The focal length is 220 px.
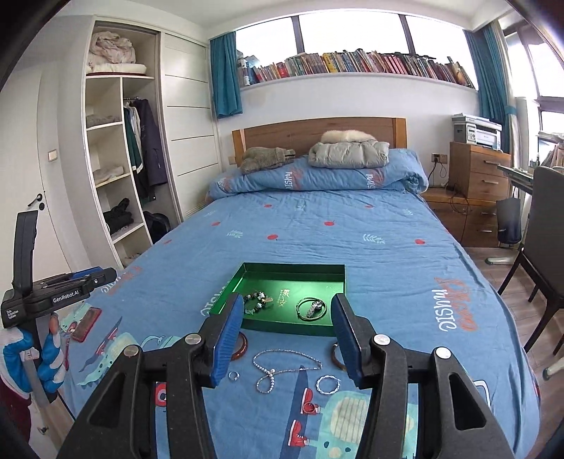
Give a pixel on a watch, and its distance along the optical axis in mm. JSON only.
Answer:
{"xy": [311, 308], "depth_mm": 462}

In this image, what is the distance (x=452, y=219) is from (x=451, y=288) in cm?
124.4

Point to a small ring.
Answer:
(232, 376)

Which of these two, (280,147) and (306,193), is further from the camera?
(280,147)

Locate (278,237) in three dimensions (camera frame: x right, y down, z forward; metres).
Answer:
(-0.035, -0.012, 0.839)

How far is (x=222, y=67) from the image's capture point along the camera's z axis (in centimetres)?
155.9

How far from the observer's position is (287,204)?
121.2cm

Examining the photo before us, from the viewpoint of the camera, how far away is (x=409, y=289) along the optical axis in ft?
1.587

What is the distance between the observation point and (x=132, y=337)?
423mm

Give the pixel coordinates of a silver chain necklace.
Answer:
(282, 367)

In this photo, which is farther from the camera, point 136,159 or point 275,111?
point 275,111

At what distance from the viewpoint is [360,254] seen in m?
0.673

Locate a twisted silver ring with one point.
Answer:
(328, 383)

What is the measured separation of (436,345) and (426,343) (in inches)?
0.88

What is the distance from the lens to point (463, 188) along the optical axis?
4.207 feet

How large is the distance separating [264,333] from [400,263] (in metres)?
0.447

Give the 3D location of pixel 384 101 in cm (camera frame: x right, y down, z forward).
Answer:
(81.8, -117.3, 142.7)

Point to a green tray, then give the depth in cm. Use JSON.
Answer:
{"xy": [282, 327], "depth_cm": 41.5}

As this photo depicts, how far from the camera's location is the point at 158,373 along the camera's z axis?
61mm

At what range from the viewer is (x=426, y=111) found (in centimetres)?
134.3

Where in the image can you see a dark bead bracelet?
(254, 300)

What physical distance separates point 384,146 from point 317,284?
1.158 m
